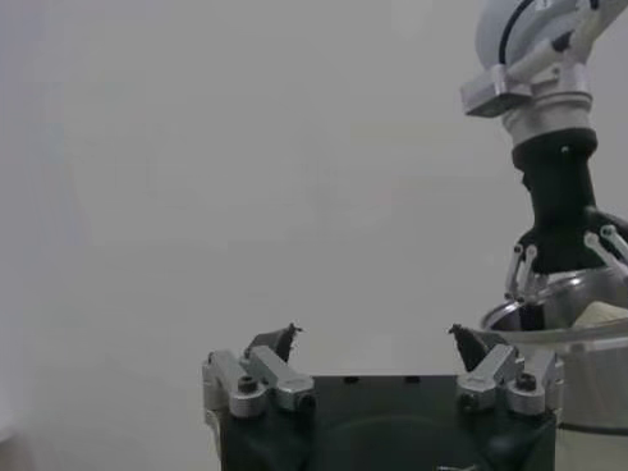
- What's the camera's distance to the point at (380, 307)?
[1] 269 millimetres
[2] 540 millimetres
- 2
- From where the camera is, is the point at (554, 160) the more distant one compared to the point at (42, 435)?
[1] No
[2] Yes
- 1
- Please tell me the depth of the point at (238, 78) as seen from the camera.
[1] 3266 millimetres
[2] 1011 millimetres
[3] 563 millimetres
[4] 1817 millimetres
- 3
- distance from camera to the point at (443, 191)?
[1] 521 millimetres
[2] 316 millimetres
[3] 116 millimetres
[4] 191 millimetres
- 1
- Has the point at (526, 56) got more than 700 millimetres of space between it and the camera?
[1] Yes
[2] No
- 2
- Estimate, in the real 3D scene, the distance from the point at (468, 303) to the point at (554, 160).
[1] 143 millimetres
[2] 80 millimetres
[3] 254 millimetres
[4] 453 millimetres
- 3
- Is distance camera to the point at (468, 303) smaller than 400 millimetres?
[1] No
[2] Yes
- 1
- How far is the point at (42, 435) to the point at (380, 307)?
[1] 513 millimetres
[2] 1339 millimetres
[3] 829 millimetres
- 1
